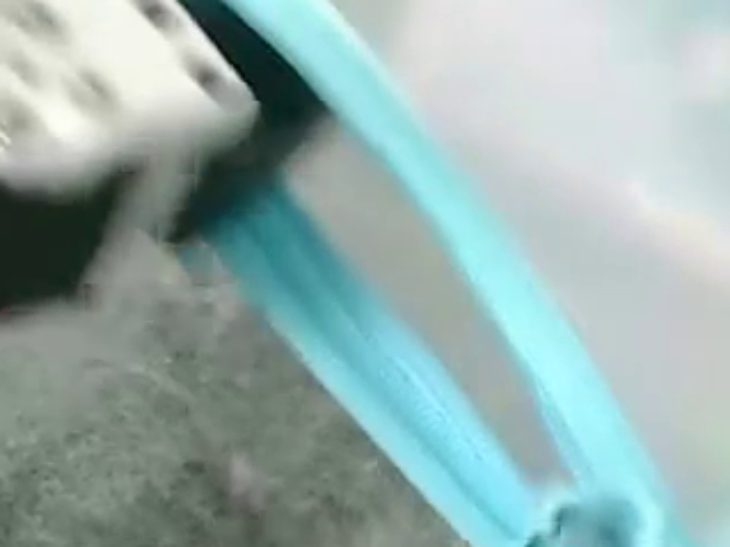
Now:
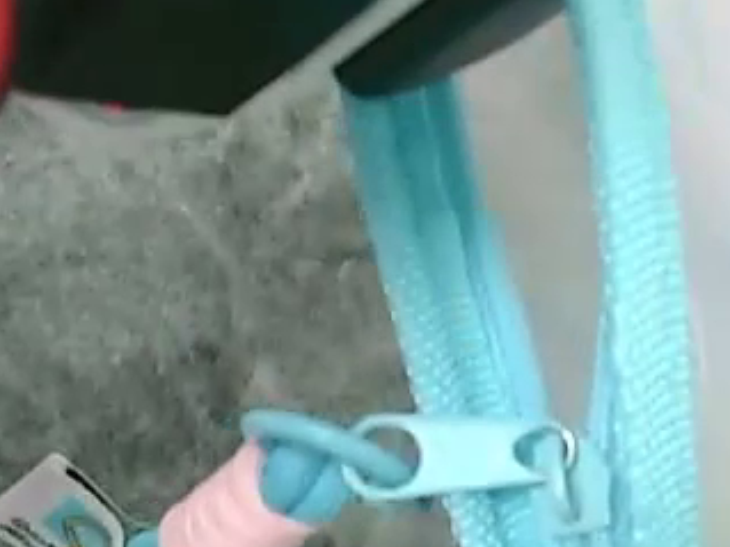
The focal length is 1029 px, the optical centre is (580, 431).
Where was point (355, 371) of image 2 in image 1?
[317, 436]
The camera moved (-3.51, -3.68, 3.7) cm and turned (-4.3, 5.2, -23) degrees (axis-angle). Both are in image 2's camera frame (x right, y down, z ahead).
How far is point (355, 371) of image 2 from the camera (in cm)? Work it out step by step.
Same point in image 1: (317, 436)
Lens distortion: small
With the camera's turn undone = (317, 436) rotated by (4.3, -5.2, 23) degrees = (251, 234)
Disparity in y = 234 - 371 = -137 px
Pixels from centre = 234 - 431 = -197 px
Depth = (focal length × move down - pixels from centre × move ahead) / disparity = (1029 × (-3.68) - (-197) × 3.7) / (-137) = (-3786.72 - (-728.9)) / (-137) = -3057.82 / (-137) = 22.3 cm
